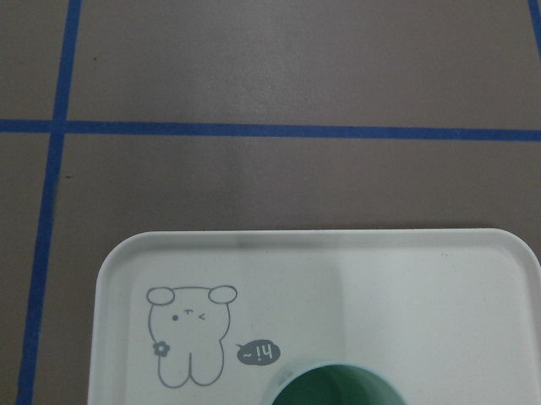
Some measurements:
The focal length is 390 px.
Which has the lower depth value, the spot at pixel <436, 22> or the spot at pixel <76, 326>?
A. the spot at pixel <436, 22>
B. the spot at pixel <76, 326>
B
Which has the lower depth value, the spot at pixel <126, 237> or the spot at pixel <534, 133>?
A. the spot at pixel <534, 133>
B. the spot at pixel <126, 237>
B
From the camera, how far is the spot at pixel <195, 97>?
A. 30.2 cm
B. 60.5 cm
A
